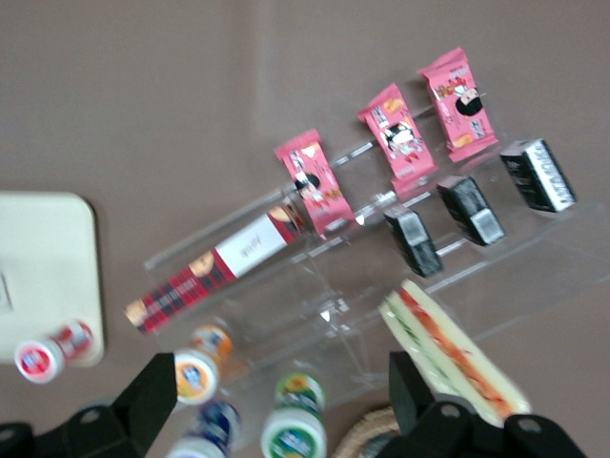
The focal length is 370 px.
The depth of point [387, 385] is 56.7 cm.
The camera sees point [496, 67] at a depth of 48.2 cm.
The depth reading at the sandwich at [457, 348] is 32.2 cm.
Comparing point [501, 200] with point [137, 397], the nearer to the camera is point [137, 397].
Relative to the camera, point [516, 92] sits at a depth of 48.5 cm.
